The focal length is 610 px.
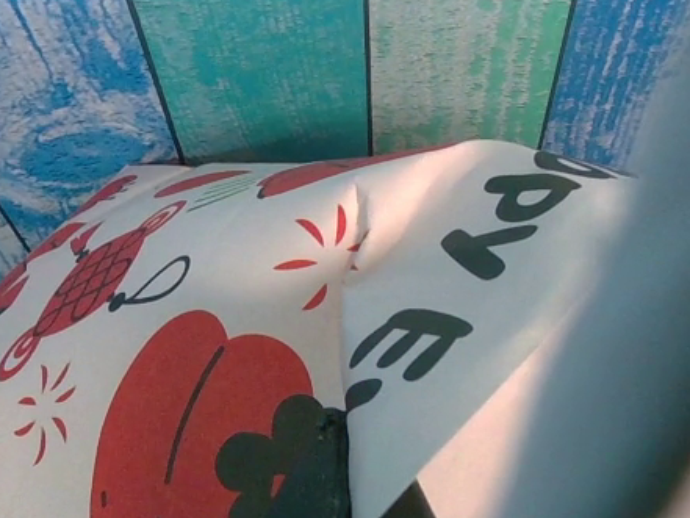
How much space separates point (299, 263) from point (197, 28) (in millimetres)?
155

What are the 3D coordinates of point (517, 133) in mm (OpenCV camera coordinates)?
(92, -67, 325)

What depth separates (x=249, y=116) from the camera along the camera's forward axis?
288mm

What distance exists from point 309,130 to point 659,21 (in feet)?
0.576

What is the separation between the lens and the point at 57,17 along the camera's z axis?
23.5cm

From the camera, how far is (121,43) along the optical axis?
0.814ft

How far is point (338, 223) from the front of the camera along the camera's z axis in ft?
0.462

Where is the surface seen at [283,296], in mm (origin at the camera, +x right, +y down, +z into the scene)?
(-13, 8, 135)

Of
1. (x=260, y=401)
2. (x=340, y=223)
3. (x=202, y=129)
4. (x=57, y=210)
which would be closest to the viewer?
(x=260, y=401)

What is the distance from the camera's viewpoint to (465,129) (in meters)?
0.316

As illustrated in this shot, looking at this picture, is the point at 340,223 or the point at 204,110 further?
the point at 204,110

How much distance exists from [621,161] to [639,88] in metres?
0.054

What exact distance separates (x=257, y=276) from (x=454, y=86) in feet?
0.620

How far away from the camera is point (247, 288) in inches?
5.63

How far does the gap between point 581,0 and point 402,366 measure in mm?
239

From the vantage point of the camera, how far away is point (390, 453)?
0.256 feet

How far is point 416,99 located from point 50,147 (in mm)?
176

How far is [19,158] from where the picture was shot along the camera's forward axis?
0.284 m

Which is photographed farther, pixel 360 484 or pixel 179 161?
pixel 179 161

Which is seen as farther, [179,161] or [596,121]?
[596,121]

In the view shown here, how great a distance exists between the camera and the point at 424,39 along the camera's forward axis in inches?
10.67

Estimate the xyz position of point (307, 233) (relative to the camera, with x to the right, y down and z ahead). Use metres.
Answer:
(-0.009, -0.006, 0.144)

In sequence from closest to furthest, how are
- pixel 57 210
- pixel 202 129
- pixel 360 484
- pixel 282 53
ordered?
pixel 360 484, pixel 282 53, pixel 202 129, pixel 57 210
